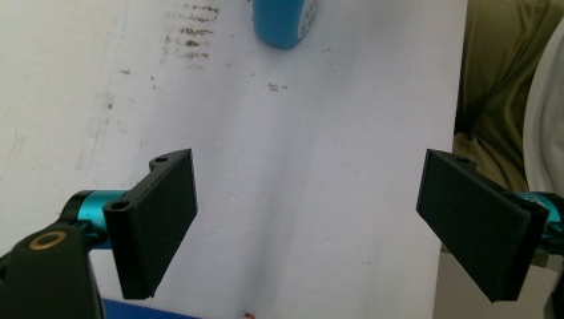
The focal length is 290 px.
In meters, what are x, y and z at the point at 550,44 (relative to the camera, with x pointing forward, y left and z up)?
(0.366, -0.341, 0.147)

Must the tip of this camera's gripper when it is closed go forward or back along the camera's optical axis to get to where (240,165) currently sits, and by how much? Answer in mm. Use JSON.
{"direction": "forward", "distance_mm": 127}

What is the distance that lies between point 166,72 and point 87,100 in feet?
0.229

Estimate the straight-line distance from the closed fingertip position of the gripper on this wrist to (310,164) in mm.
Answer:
131

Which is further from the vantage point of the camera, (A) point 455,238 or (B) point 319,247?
(B) point 319,247

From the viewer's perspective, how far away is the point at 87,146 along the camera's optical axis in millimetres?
235

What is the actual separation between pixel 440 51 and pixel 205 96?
8.46 inches

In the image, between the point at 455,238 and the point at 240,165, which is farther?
the point at 240,165

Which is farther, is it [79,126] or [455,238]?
[79,126]

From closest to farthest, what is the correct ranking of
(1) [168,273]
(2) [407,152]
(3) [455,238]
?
(3) [455,238], (1) [168,273], (2) [407,152]

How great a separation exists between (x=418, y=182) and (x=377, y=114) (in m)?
0.068

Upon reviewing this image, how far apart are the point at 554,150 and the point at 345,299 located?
12.38 inches

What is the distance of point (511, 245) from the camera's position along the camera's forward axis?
0.222 feet

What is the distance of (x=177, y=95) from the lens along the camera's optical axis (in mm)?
244

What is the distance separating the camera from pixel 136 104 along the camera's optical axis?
0.792 feet

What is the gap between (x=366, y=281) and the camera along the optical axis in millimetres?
235

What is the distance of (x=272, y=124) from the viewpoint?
24.5 cm

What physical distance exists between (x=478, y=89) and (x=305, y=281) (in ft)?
1.263

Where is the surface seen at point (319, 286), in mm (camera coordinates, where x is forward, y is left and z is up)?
(233, -30, -103)

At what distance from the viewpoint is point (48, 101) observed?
238mm

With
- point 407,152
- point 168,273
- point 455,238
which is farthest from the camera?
point 407,152

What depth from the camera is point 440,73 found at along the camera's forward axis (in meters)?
0.258

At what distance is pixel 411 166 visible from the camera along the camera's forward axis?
24.8 cm

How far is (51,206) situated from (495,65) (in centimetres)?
54.3

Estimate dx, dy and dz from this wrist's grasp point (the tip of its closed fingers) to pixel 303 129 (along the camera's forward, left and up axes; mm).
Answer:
(133, -9, 33)

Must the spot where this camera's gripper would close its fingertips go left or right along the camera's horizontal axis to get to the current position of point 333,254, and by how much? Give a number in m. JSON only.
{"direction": "right", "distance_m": 0.032}

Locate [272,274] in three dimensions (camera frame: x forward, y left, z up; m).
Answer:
(0.232, 0.008, -0.092)
